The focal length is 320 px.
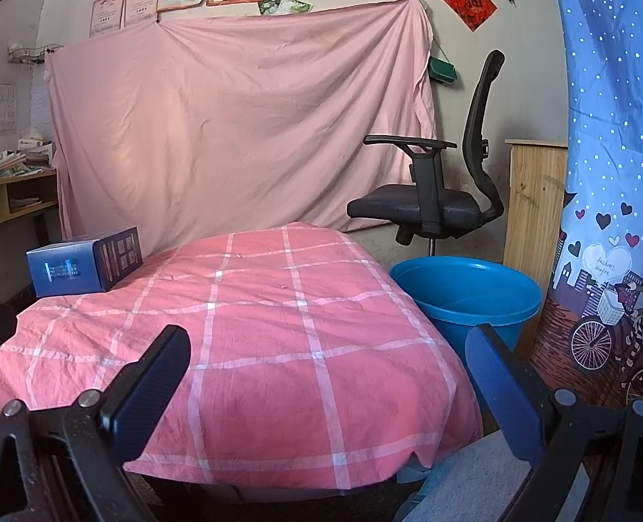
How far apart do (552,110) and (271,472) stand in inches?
86.87

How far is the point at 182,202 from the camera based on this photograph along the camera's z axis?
1.320 m

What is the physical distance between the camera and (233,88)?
1.203m

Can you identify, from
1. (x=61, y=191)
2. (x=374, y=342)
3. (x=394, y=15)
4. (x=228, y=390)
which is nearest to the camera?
(x=228, y=390)

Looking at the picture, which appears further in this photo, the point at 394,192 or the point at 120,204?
the point at 120,204

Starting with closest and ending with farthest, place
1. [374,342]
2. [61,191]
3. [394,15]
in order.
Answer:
[374,342], [61,191], [394,15]

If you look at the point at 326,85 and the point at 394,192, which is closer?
the point at 394,192

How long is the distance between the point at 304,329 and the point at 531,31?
2184 mm

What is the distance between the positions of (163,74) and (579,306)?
64.19 inches

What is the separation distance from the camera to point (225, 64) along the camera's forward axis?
3.823ft

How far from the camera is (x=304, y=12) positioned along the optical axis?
1.148m

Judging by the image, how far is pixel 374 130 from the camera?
1340 mm

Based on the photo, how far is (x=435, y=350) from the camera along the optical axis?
10.44 inches

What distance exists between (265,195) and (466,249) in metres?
1.079

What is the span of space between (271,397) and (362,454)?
0.081 metres

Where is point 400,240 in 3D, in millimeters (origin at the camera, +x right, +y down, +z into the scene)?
(284, -72, 1131)

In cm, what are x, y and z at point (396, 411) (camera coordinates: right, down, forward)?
(5.4, 11.1, 21.3)

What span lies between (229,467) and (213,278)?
27.6 centimetres

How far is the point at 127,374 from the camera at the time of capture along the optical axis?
0.245 ft

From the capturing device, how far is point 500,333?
0.378m

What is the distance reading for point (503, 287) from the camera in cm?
52.5

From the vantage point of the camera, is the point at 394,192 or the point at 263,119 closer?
the point at 394,192

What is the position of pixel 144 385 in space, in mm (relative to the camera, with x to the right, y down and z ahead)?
(-49, 35, 75)
